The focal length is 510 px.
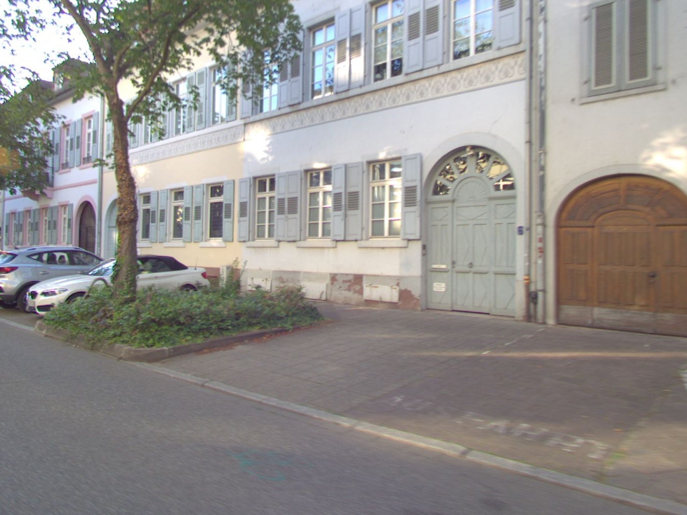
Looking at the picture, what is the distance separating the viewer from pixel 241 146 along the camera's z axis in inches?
637

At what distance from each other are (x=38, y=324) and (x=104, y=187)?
1427cm

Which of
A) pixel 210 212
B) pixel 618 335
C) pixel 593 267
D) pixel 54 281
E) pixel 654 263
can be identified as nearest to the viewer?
pixel 618 335

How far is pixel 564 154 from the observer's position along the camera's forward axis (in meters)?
10.0

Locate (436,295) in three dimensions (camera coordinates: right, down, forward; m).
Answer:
(2.12, 0.83, 12.05)

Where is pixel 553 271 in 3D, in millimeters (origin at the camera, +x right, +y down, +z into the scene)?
(4024, 250, 10218)

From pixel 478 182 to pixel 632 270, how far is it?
11.2 feet

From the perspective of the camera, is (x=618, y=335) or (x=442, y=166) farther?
(x=442, y=166)

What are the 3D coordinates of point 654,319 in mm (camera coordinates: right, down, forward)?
(5342, 1035, 9284)

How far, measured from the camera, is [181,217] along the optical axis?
18.6m

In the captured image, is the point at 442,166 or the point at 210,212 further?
the point at 210,212

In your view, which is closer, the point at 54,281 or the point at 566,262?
the point at 566,262

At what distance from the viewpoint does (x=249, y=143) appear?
15924 millimetres

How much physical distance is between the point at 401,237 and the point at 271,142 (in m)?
5.46

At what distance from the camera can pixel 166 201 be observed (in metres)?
18.9

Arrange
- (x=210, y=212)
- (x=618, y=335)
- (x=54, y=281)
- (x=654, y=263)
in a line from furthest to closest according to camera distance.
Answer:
(x=210, y=212), (x=54, y=281), (x=654, y=263), (x=618, y=335)

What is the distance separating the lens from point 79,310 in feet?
28.4

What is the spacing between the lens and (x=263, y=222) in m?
15.9

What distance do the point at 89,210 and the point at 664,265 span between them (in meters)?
23.2

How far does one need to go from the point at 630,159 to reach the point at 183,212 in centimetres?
1394

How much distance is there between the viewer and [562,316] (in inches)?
403

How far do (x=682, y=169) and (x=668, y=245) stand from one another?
1.26m

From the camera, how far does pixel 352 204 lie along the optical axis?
13.2 m
